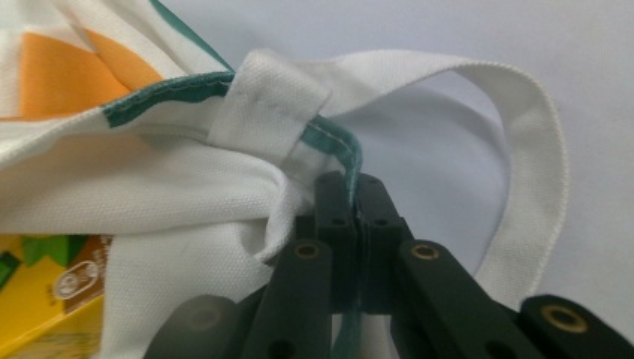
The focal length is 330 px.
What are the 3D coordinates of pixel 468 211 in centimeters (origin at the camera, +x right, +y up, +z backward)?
(5.8, -1.3, -12.4)

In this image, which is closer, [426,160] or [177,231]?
[177,231]

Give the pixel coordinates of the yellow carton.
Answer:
(44,298)

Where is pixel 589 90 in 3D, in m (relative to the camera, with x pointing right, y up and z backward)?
(0.109, 0.035, -0.129)

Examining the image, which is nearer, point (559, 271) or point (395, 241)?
point (395, 241)

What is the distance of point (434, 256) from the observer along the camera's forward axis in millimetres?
68

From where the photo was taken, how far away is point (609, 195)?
0.382 feet

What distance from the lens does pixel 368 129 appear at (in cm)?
14.0

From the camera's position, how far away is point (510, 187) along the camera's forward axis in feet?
0.393

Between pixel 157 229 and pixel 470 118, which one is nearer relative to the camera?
pixel 157 229

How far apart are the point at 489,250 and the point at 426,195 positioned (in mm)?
31

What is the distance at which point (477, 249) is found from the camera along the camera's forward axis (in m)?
0.107

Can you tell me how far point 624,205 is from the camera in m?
0.115

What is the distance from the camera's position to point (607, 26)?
137mm

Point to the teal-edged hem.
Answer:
(329, 135)

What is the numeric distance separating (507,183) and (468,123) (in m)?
0.029

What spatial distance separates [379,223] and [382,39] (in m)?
0.112

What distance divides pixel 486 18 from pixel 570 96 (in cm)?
5.1

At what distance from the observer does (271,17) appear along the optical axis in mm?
175
